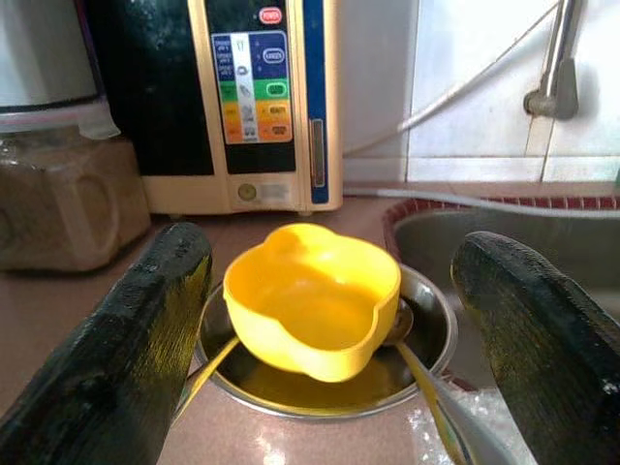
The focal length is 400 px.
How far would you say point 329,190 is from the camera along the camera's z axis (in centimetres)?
41.0

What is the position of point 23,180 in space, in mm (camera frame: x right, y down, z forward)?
(-228, -38, 304)

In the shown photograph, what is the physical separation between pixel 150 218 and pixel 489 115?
44.9 cm

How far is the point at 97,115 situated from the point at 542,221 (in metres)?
0.499

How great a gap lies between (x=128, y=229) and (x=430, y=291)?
284 mm

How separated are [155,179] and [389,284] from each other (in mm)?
287

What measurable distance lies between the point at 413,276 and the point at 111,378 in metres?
0.243

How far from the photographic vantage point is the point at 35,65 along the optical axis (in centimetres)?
30.4

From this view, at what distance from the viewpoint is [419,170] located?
55.8 cm

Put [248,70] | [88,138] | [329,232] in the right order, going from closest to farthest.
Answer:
[329,232] < [88,138] < [248,70]

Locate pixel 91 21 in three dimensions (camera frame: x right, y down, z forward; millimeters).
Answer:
(-203, -189, 354)

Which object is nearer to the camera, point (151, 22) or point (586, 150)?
point (151, 22)

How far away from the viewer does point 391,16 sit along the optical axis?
0.484 metres

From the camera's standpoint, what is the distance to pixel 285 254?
0.288m

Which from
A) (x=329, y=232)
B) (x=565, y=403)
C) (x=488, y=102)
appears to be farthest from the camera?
(x=488, y=102)

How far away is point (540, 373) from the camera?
68 millimetres

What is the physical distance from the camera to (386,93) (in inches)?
20.45

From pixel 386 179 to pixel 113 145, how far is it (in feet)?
1.179

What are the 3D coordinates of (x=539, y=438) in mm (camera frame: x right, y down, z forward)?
(41, 38, 69)

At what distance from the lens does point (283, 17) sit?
343mm

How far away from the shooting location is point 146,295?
69 mm

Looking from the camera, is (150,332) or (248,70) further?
(248,70)

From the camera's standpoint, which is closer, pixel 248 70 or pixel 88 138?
pixel 88 138
